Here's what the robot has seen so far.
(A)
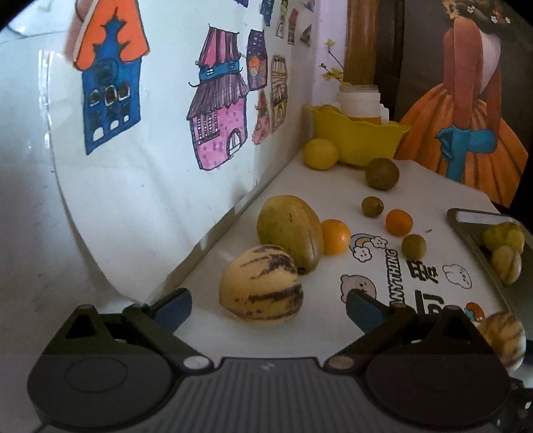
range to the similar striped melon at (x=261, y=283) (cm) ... 13.6
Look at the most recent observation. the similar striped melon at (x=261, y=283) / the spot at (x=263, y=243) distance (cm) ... 6.8
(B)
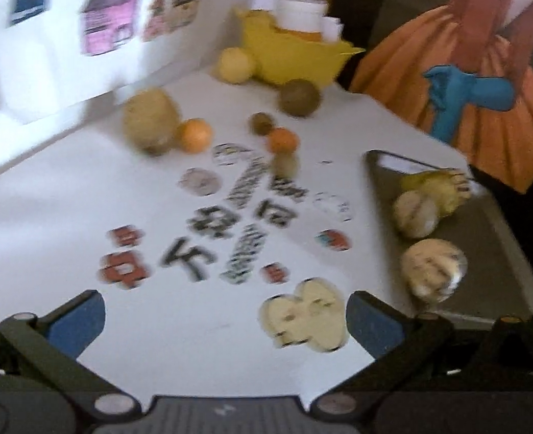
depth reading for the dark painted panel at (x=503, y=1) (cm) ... 66.9
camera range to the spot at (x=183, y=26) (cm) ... 42.5
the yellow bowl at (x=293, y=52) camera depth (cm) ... 52.0
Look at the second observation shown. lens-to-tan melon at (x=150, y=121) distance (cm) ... 31.0
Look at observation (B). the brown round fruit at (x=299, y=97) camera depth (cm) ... 49.9
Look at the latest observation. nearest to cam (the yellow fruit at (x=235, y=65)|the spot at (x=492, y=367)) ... spot at (x=492, y=367)
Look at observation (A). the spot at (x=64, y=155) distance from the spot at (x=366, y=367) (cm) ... 12.9
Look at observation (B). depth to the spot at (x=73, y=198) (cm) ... 25.6
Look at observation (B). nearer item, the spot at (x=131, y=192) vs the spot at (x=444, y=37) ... spot at (x=131, y=192)
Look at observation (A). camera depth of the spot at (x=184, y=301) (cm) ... 12.2
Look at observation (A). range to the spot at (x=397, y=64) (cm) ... 56.4
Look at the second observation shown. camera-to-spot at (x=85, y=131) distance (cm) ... 32.6
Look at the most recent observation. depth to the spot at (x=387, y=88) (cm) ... 88.9
